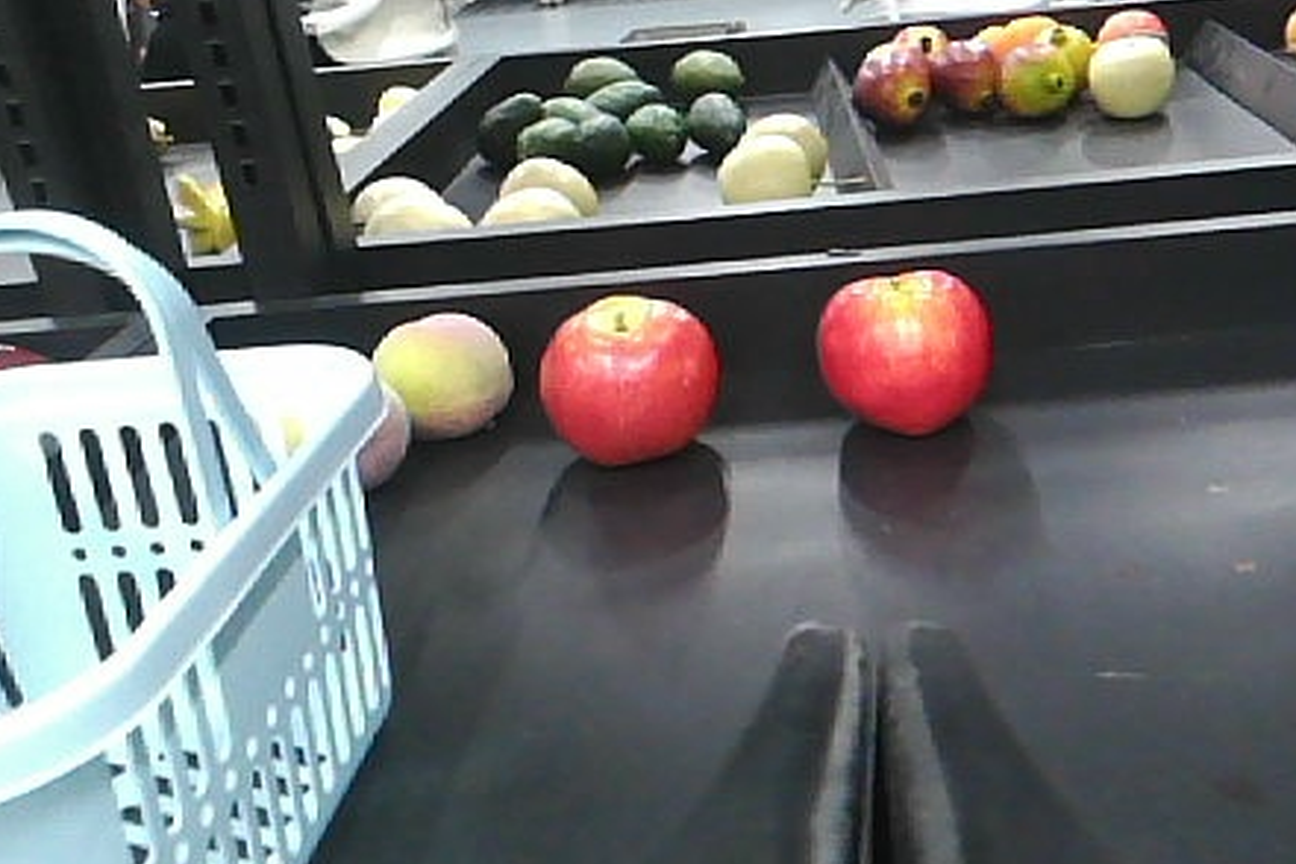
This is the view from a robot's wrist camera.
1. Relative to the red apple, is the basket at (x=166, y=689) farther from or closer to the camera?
closer
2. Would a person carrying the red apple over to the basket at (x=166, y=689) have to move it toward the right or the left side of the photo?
left
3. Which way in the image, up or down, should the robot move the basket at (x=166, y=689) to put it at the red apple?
up
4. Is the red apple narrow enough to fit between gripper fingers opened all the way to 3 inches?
no
